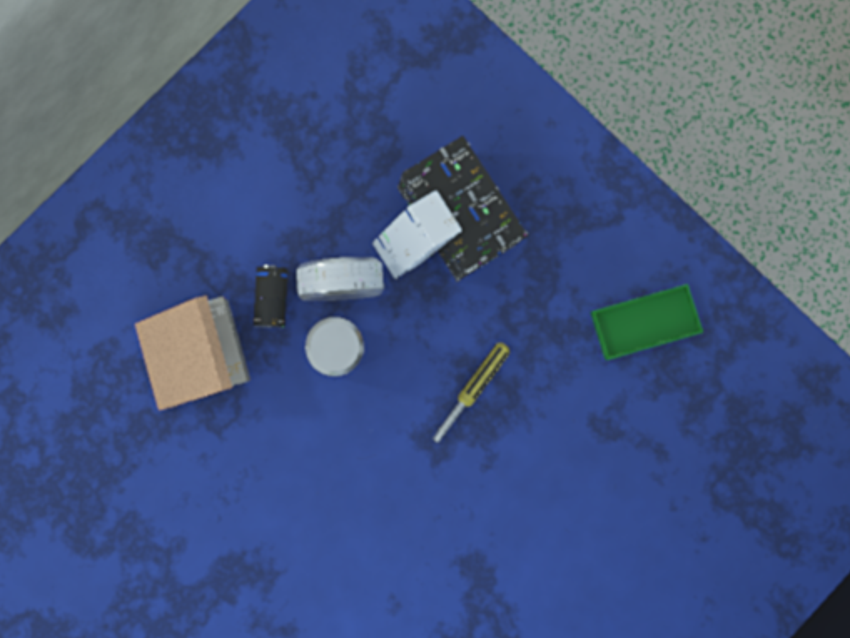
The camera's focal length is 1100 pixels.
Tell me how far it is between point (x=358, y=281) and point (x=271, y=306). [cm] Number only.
10.2

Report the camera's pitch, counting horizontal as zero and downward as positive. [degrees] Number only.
84

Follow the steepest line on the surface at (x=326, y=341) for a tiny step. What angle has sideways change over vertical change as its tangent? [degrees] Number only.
90

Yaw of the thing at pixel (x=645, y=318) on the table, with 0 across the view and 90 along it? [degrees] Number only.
16

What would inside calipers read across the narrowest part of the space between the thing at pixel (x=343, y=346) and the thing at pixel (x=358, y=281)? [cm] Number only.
2.5

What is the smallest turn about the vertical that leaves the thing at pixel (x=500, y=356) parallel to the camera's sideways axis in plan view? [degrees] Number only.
53

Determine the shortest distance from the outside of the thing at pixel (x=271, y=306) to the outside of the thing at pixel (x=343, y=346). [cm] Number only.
2.9

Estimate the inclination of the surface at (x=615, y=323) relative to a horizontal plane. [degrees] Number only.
0

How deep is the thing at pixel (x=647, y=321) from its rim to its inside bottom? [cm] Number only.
0.8

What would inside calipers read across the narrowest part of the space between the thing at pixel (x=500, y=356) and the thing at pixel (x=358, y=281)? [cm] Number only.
12.8

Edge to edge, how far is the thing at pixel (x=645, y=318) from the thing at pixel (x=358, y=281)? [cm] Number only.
22.0

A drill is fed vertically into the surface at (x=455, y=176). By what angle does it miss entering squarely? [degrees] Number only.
0

